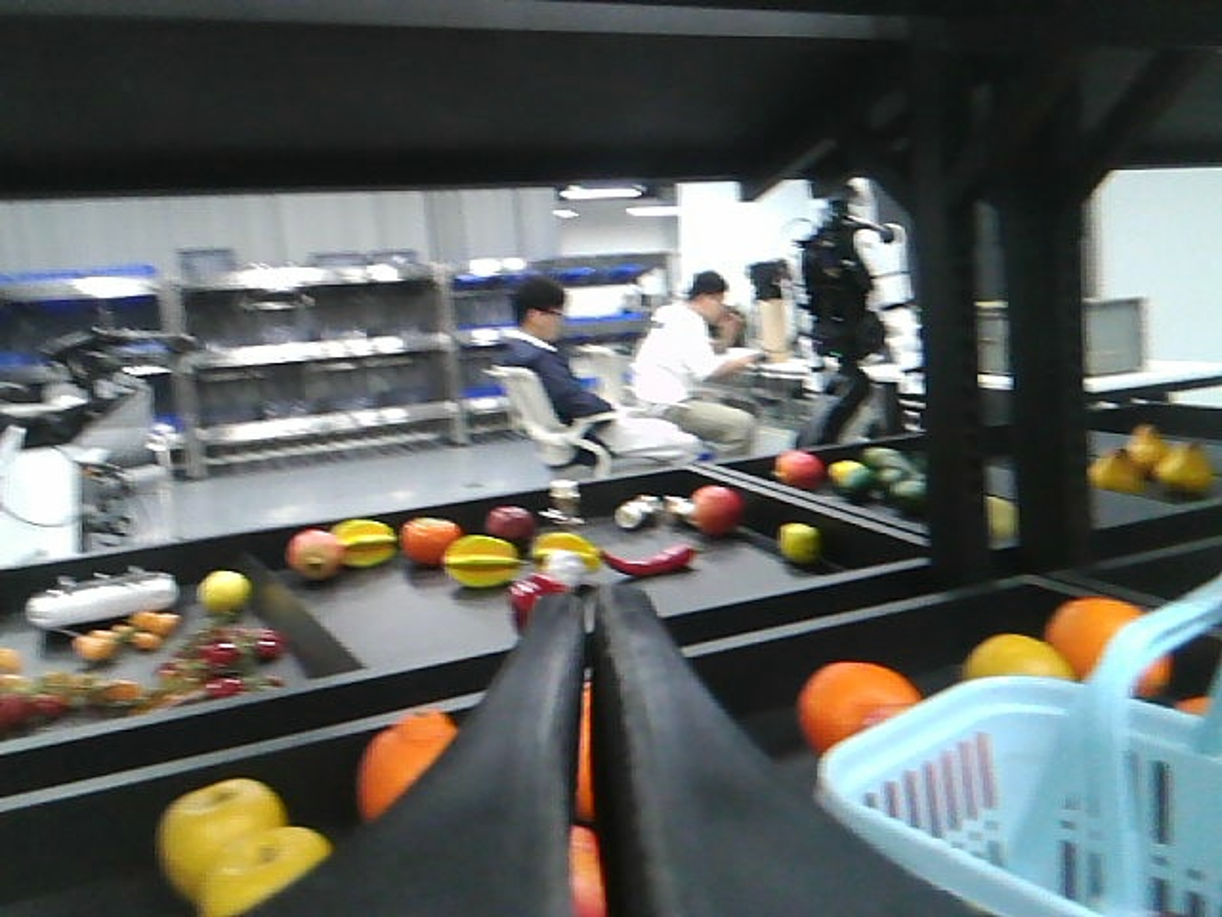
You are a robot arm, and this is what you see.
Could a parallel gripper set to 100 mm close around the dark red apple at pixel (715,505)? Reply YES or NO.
YES
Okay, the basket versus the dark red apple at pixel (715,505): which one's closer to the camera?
the basket
